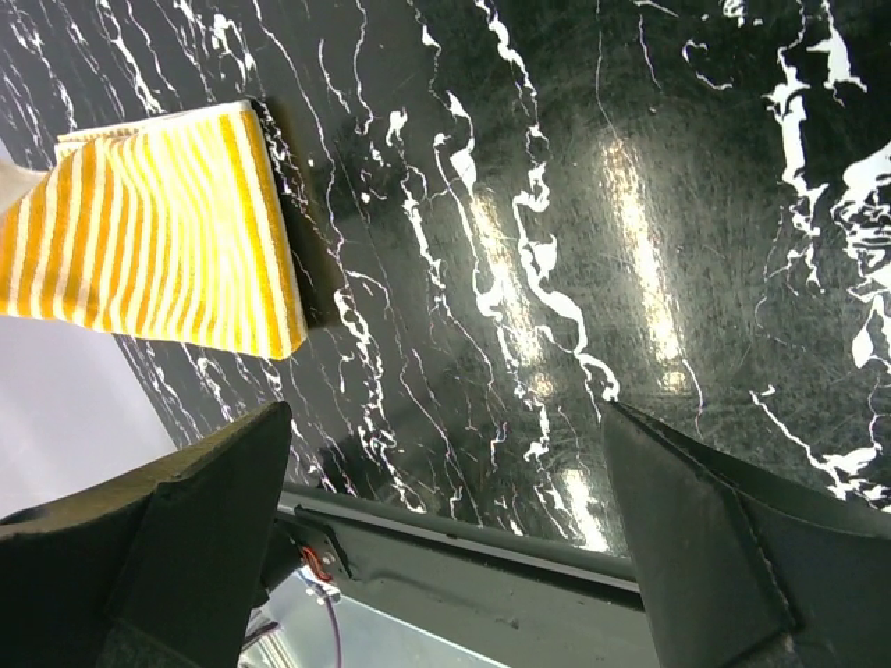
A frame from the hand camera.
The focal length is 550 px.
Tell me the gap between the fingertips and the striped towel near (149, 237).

The Euclidean distance from the gripper fingertips to the striped towel near (149, 237) is 398 millimeters.

